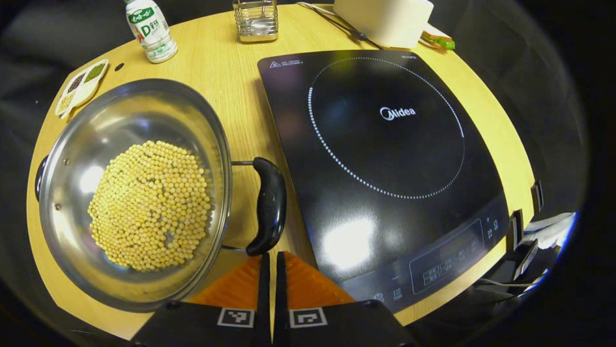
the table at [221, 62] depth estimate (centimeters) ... 27.8
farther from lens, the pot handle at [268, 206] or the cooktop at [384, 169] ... cooktop
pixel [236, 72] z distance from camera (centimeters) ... 27.1
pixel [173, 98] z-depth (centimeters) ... 16.6
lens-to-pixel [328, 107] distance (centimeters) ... 19.5
